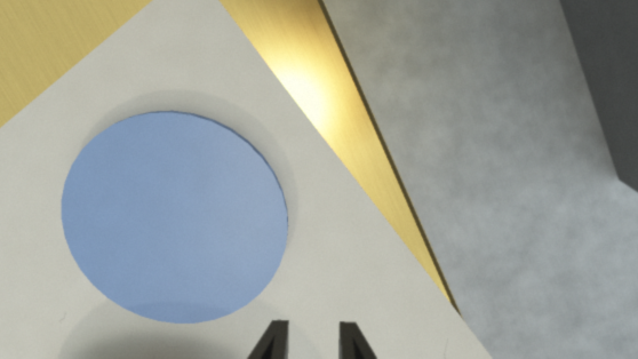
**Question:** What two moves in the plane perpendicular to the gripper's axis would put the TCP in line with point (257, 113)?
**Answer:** left: 2.5 cm, up: 4.5 cm

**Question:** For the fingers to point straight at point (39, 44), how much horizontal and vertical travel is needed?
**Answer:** left: 11.5 cm, up: 7.4 cm

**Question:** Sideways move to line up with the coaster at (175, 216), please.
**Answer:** left: 6.2 cm

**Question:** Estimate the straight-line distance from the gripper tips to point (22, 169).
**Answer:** approx. 16.5 cm

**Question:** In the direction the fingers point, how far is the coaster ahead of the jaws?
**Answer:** approx. 9.5 cm

